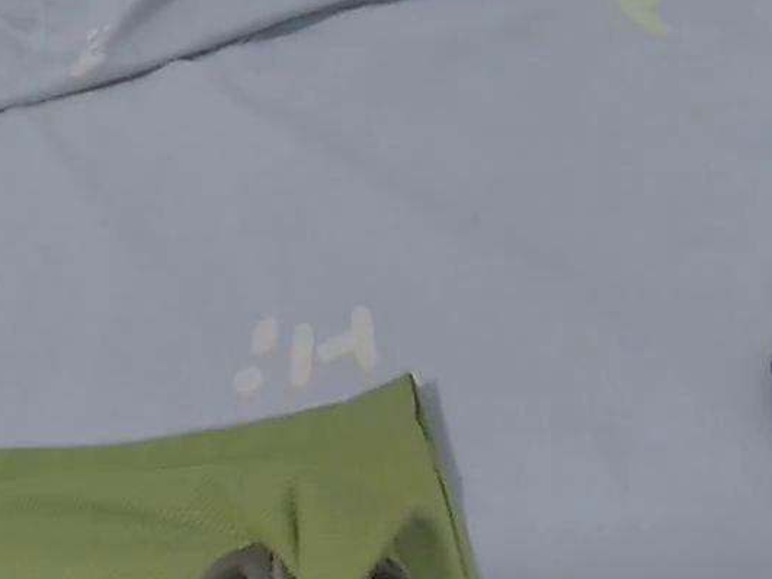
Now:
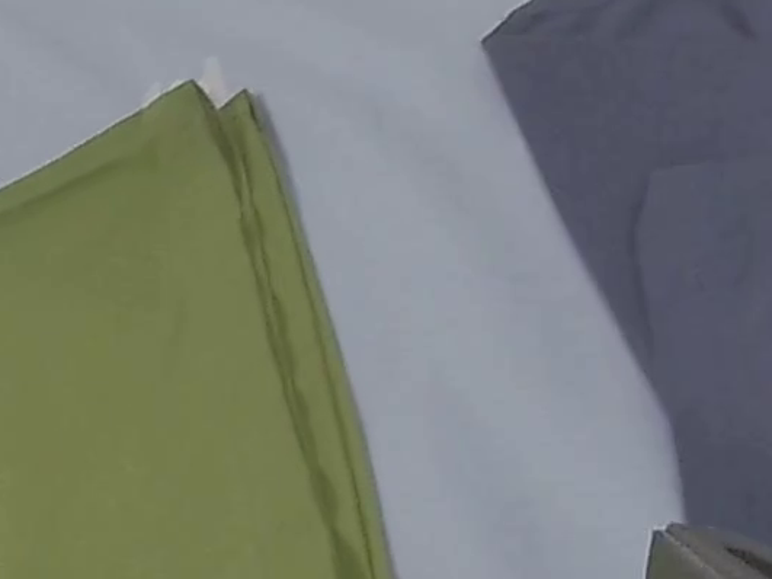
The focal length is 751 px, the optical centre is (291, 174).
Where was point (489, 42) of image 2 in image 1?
out of view
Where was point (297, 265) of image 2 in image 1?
out of view
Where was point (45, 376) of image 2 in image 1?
out of view
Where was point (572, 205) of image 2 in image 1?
out of view
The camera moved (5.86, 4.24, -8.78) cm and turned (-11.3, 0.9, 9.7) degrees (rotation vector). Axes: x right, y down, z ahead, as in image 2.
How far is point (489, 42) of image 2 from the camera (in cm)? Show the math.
In image 1: out of view, so can't triangulate
Depth ~ 27.5 cm
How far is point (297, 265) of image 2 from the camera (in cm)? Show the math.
In image 1: out of view, so can't triangulate
Depth ~ 25.8 cm
